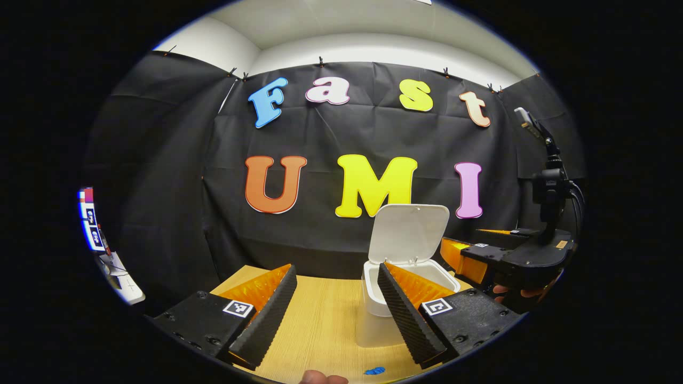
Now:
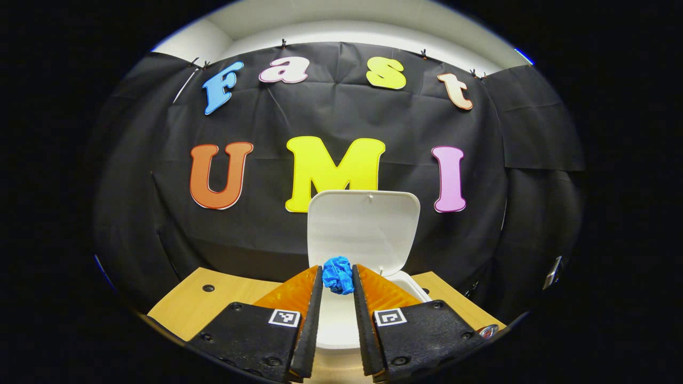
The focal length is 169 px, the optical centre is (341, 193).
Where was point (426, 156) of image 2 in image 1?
[450, 171]
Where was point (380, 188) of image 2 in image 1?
[413, 198]
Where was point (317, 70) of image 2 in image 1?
[357, 92]
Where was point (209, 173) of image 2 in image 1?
[265, 181]
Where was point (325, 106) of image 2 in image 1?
[368, 128]
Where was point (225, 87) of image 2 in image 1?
[273, 103]
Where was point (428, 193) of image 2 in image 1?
[451, 202]
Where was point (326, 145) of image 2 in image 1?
[370, 162]
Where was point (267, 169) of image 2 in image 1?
[319, 180]
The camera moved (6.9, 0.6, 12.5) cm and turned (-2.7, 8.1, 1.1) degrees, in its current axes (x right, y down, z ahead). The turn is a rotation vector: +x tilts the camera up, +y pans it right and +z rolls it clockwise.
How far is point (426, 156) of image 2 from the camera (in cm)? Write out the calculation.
Match in image 1: (450, 171)
Lens distortion: too large to triangulate
Estimated depth: about 56.2 cm
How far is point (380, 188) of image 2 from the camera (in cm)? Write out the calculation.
Match in image 1: (413, 198)
Lens distortion: small
Corrected for the turn = (413, 198) rotated by (2.7, -8.1, -1.1) degrees = (386, 189)
Parallax in x = 386 - 380 = 6 px, too small to triangulate
Estimated depth: about 56.6 cm
